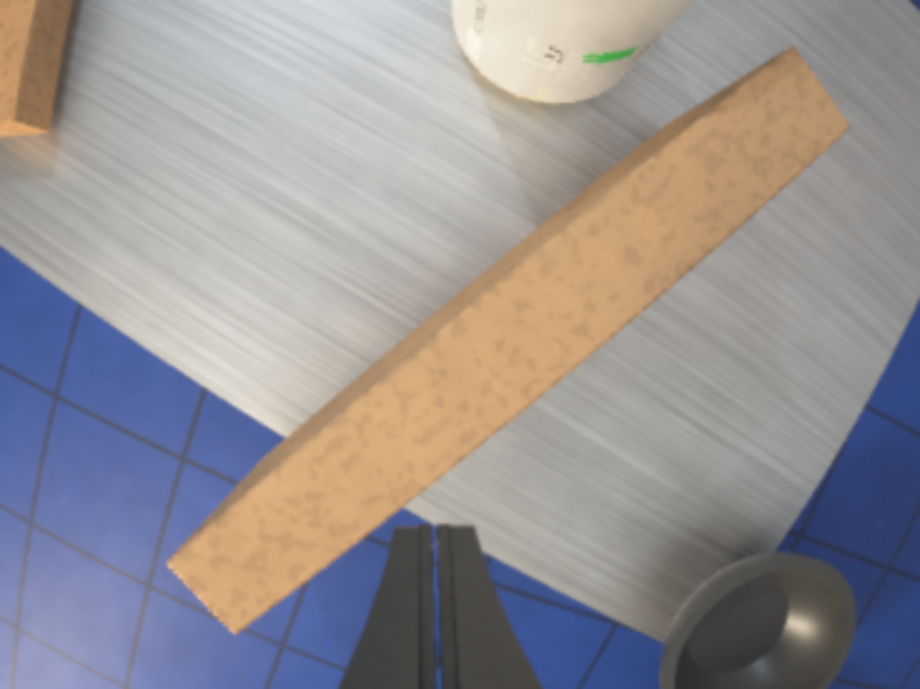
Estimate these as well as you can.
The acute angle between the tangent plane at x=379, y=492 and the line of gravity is 90°.
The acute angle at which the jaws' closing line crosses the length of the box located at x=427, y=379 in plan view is 39°.
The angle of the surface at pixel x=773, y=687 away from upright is 30°.
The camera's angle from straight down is 6°.
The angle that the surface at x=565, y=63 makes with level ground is 90°.
